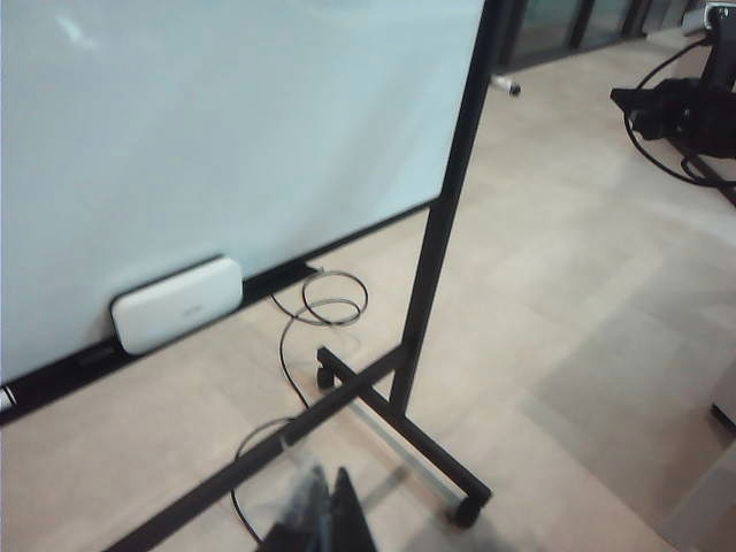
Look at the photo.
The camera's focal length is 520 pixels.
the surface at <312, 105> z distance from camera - 544 millimetres
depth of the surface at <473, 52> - 701 millimetres
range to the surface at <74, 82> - 374 millimetres
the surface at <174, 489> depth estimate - 1123 millimetres
